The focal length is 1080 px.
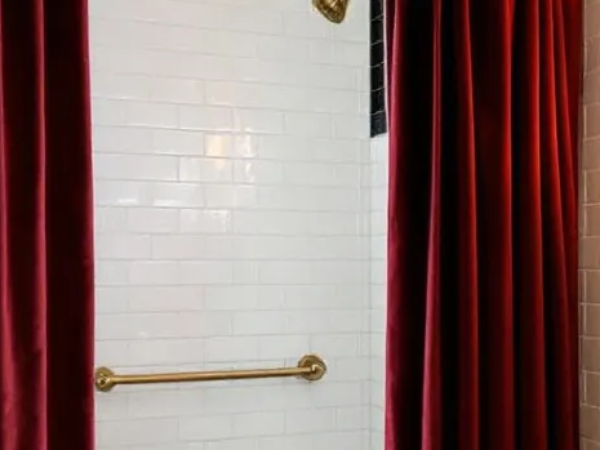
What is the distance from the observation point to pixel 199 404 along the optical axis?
2971mm

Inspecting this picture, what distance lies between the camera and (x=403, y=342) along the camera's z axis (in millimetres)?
2312

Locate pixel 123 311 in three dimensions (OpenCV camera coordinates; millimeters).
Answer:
(-463, 232, 2918)

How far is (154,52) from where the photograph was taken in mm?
2984

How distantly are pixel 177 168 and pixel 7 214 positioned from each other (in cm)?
95

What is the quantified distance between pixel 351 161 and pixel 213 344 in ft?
2.17

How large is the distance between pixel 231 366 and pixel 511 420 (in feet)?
3.17

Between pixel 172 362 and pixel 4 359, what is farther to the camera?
pixel 172 362

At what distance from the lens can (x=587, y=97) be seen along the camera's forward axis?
252 centimetres

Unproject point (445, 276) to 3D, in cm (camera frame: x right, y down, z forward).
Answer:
(32, 11, 232)

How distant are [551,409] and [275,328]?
0.94 metres

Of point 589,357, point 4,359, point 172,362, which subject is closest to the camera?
point 4,359

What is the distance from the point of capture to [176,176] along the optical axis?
2986mm

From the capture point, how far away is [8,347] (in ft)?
6.71

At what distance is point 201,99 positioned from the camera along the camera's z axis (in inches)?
119

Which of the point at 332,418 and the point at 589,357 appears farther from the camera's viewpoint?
the point at 332,418

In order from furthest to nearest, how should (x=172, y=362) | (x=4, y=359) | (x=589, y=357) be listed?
(x=172, y=362) → (x=589, y=357) → (x=4, y=359)

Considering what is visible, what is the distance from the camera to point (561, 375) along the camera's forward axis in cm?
237

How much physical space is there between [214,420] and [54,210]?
1.04 metres

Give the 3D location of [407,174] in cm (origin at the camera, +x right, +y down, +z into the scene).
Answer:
(23, -11, 235)

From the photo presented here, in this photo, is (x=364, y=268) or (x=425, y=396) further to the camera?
(x=364, y=268)

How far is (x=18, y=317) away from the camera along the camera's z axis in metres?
2.08

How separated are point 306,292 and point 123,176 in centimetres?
60
